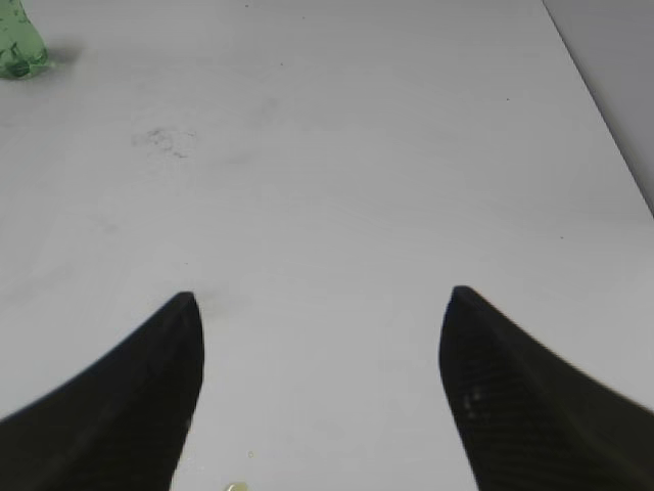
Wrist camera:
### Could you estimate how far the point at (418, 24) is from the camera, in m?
I'd estimate 0.592 m.

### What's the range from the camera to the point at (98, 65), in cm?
Somewhere near 54.9 cm.

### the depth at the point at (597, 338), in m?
Roughly 0.352 m.

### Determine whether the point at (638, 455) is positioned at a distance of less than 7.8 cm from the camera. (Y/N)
Y

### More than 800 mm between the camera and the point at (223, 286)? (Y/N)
N

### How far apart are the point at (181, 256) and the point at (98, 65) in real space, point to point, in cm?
Roughly 28.4 cm.

